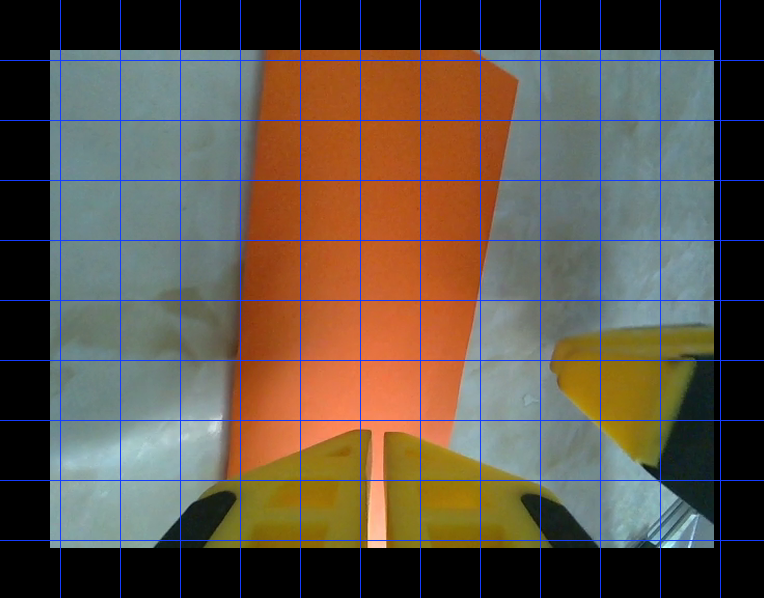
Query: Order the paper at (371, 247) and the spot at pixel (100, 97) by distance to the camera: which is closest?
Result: the spot at pixel (100, 97)
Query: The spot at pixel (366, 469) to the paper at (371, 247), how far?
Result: roughly 2.9 in
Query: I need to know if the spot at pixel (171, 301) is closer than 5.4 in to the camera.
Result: yes
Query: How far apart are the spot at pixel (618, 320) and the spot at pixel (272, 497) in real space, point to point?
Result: roughly 10.2 in
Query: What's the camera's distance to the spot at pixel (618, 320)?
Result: roughly 10.2 in
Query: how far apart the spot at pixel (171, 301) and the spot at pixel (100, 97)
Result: roughly 1.7 in
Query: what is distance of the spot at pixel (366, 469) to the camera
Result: roughly 2.9 in
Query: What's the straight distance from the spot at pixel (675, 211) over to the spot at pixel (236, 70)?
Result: roughly 11.8 in
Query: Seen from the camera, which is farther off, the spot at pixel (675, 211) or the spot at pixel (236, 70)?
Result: the spot at pixel (675, 211)
